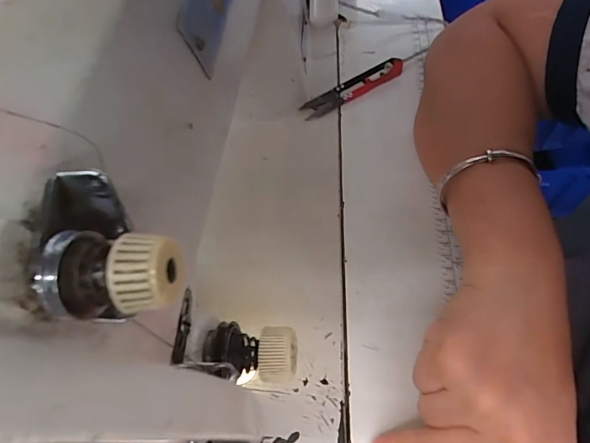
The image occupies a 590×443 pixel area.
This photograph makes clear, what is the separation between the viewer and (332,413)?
0.832ft

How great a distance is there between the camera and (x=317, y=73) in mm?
446

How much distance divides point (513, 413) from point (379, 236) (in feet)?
0.530

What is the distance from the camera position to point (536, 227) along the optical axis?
20.8cm

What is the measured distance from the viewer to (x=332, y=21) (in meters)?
0.350

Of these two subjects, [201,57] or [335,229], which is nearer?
[201,57]

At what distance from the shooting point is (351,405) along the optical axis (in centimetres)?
25.2

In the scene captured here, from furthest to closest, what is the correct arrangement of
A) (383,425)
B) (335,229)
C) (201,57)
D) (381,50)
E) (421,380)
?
(381,50) > (335,229) > (383,425) > (421,380) > (201,57)

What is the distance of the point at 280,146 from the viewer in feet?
1.195

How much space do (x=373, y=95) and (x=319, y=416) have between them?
0.913 feet

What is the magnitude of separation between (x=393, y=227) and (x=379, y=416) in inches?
5.31

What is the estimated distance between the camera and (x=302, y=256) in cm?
31.4

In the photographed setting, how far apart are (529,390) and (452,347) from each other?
0.037 m

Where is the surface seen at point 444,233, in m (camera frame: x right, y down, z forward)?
(0.116, 0.009, 0.298)

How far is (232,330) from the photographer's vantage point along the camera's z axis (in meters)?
0.160

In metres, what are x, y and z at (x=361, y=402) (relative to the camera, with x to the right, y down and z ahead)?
(0.043, 0.115, 0.251)

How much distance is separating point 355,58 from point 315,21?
7.7 cm

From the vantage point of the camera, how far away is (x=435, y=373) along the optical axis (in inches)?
7.32

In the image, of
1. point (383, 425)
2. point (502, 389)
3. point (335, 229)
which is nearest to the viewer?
point (502, 389)

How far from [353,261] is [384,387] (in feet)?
0.295

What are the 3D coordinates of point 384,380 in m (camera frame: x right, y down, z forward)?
(0.059, 0.104, 0.257)

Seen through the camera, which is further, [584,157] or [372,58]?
[584,157]

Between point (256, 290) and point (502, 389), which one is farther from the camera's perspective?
point (256, 290)
